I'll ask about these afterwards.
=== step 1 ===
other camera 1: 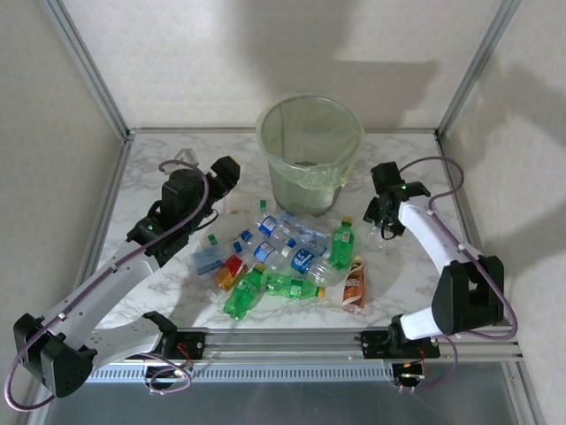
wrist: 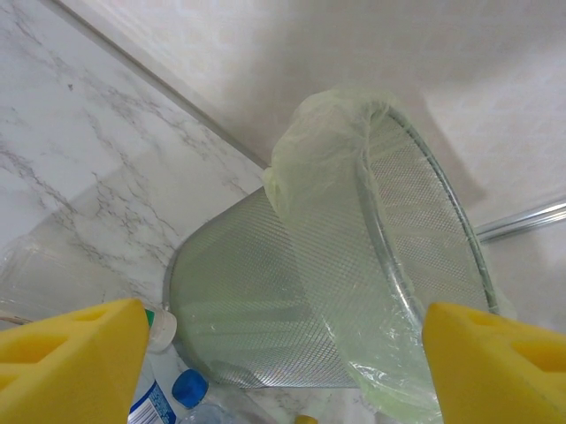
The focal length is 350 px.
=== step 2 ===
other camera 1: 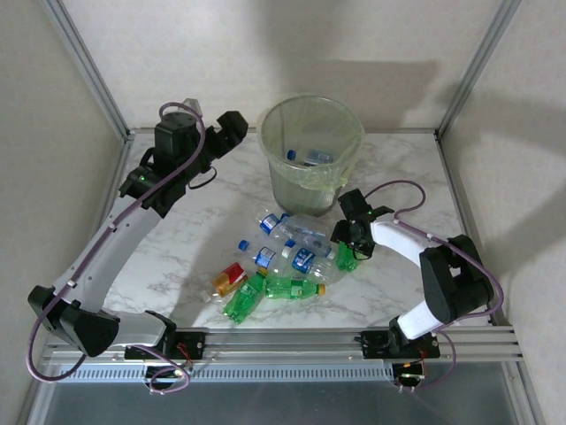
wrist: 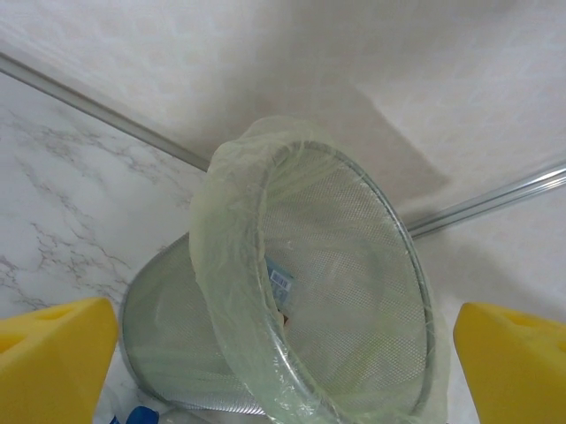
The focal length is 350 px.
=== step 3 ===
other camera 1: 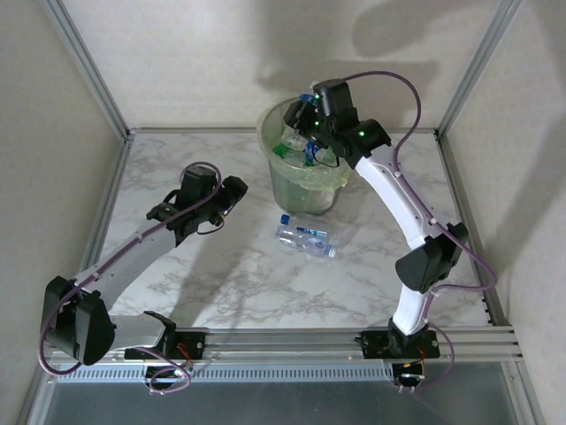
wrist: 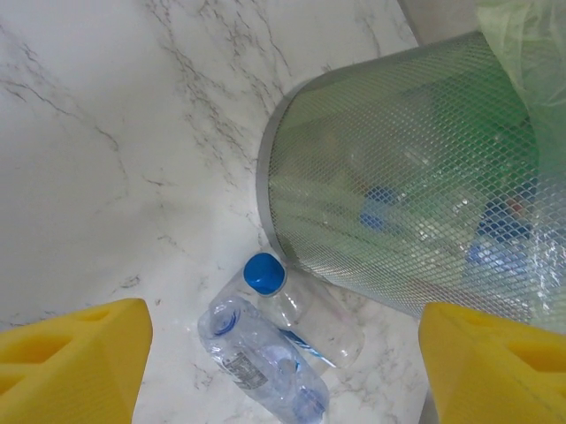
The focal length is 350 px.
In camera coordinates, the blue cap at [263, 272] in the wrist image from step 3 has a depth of 27.6 cm.
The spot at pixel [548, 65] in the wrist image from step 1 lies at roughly 47.9 cm from the camera.
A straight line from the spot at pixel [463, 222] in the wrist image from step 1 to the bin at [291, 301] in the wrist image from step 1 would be 25.5 cm long.
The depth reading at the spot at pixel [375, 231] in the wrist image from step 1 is 20.8 cm.
